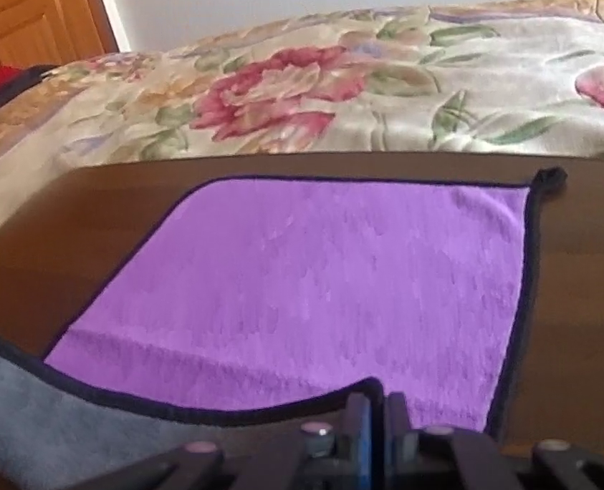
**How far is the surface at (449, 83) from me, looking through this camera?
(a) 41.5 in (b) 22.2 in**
b

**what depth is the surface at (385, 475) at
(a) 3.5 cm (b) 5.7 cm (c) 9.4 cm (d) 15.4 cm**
c

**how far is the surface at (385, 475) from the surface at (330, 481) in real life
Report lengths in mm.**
13 mm

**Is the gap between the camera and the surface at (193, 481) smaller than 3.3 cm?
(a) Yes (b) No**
b

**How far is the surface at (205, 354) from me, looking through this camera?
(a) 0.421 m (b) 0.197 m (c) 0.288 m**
c

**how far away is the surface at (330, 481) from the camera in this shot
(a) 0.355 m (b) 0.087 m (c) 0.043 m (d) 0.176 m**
b

